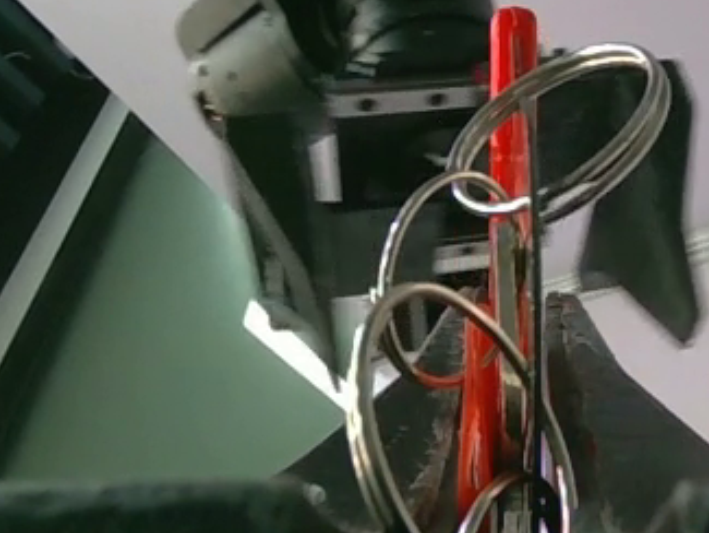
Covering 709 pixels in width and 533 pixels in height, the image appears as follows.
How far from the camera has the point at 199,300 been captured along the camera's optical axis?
3.32 metres

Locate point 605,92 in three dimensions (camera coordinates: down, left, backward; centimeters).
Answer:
(-5.2, -7.5, -26.9)

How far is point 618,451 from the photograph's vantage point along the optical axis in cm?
8.3

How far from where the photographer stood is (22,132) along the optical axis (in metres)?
3.57

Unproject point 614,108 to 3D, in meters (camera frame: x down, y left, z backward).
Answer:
(-0.047, -0.078, -0.271)

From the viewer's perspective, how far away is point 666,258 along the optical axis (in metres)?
0.25

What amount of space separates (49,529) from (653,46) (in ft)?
2.92

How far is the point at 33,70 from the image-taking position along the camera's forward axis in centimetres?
352.8

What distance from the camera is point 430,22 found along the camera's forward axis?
298 mm

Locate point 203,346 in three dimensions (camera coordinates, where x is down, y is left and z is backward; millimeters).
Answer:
(247, 458, -3166)

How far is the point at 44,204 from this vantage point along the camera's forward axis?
142.08 inches

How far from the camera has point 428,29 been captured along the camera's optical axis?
0.970ft

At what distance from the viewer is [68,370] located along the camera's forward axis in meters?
3.48
